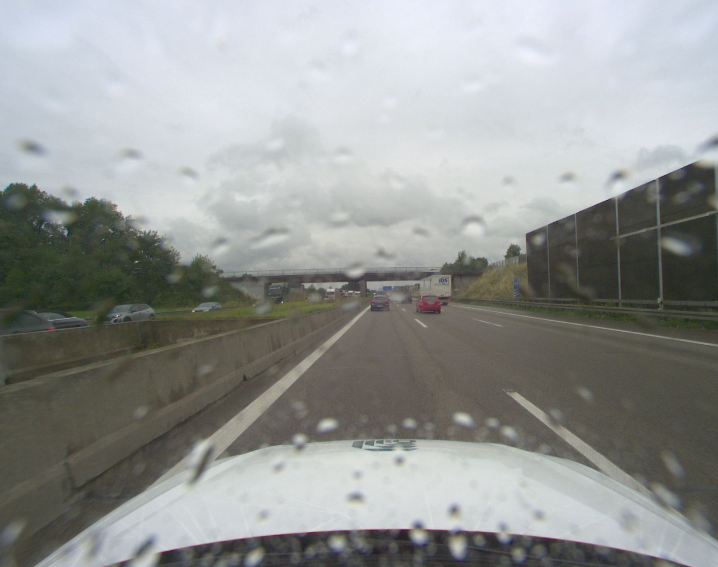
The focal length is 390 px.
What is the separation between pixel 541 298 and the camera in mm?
34185

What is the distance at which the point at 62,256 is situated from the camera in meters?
74.6

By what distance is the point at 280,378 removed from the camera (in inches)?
295

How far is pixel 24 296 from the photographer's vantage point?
7201cm

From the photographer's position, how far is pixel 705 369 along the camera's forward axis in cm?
729

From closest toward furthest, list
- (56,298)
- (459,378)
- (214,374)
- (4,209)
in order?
(214,374) → (459,378) → (56,298) → (4,209)

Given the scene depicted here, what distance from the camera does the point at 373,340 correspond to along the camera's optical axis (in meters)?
13.3

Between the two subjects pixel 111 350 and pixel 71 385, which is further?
pixel 111 350

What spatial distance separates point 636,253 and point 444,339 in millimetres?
15125

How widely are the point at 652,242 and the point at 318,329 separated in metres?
18.1

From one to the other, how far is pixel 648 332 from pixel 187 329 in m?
15.9

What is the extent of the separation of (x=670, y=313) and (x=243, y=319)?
1802 cm

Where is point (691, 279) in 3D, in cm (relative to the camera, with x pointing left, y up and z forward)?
(-1531, 18, 1722)

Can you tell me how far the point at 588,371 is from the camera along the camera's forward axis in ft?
24.3

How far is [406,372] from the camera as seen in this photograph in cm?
770

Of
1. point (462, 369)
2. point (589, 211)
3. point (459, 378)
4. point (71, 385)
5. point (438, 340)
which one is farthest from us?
point (589, 211)

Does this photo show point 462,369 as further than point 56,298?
No

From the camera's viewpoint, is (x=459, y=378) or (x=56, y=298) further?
(x=56, y=298)

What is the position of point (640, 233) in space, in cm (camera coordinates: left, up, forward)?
(-1509, 266, 2026)

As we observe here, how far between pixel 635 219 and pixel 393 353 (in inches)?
743

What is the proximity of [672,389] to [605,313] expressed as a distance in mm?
19353

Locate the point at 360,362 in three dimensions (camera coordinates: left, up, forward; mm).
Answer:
(-50, -1814, 9042)

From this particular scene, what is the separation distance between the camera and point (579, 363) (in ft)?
27.0
